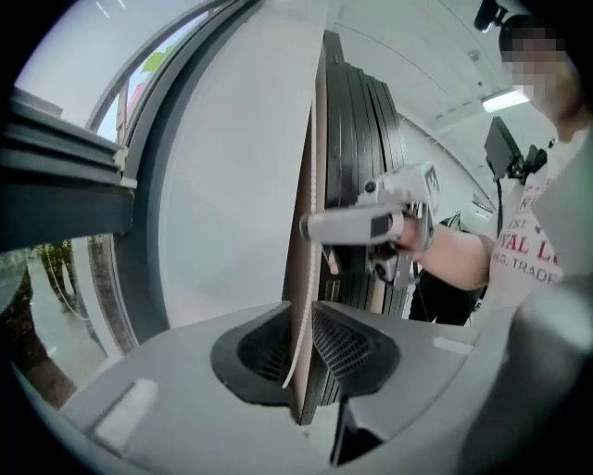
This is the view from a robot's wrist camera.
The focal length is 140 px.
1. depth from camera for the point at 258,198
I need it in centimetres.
23.5
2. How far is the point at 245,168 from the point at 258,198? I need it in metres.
0.060
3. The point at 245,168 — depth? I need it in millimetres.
223
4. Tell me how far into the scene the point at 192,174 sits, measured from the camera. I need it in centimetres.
20.7
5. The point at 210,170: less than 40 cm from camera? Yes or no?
yes
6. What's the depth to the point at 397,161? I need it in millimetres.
405
